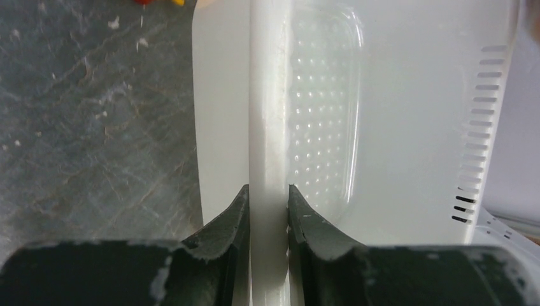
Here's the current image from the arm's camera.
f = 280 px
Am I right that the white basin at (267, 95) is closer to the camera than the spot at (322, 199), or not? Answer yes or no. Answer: yes
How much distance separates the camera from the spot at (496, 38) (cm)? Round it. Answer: 25 centimetres from the camera.
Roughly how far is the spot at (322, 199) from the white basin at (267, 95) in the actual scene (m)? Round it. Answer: roughly 0.24 metres
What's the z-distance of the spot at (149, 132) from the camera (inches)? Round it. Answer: 10 inches from the camera.
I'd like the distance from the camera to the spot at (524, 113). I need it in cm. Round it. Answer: Somewhere near 59 centimetres.
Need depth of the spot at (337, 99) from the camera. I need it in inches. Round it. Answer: That's 12 inches.
